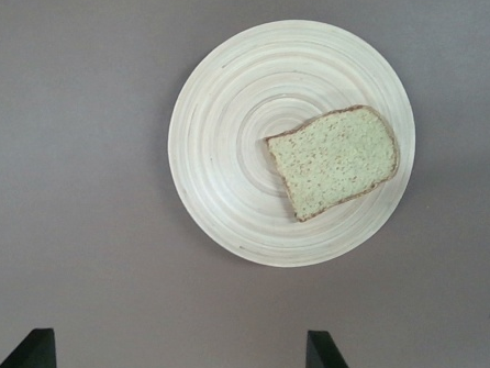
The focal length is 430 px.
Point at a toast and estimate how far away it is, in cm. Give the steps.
Position in the image: (335, 162)
Endpoints: (283, 181), (392, 133)
Size in the image = sqrt((392 - 283)^2 + (181 - 133)^2) = 119 px
Real size ≈ 14.3 cm
Distance from the camera = focal length * real size / size in the image = 430 * 14.3 / 119 = 51.7 cm
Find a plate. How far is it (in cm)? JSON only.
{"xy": [226, 146], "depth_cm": 55.3}
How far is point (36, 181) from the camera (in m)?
0.584
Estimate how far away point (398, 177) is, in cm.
53.9
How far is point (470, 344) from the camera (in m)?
0.595
